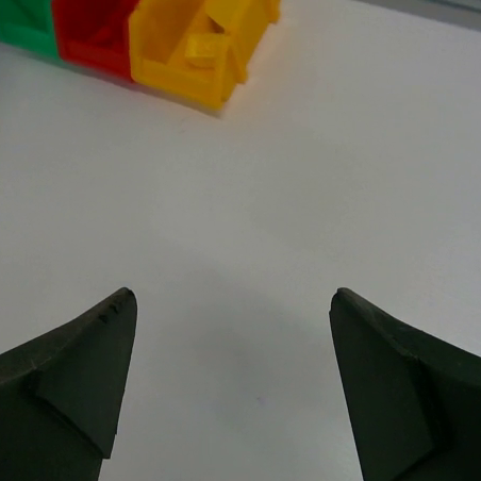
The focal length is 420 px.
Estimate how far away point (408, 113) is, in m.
0.424
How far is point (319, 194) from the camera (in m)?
0.420
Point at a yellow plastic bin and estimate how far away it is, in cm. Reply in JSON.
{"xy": [196, 25], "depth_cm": 52.0}
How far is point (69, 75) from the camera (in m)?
0.556
